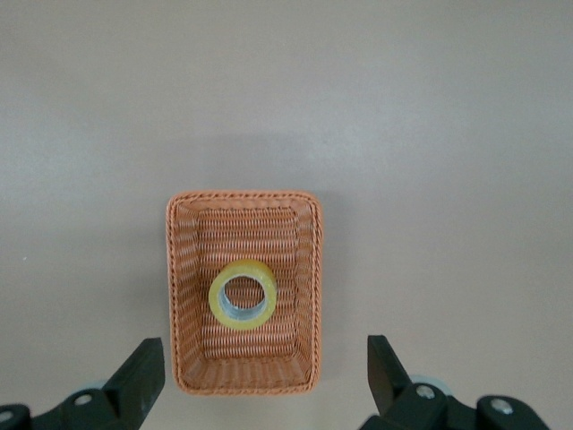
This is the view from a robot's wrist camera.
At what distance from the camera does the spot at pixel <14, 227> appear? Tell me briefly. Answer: About 23.7in from the camera.
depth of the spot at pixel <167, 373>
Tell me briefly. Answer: Maybe 24.8in.
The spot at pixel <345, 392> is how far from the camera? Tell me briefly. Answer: Close to 25.2in.
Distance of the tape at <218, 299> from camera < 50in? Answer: Yes
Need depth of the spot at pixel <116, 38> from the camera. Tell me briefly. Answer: Somewhere near 22.3in.
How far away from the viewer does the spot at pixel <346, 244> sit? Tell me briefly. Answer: 24.0in, roughly.
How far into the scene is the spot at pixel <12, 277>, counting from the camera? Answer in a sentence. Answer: The spot at pixel <12, 277> sits about 24.0in away.
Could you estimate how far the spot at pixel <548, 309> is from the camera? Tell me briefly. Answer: 24.5in, roughly.
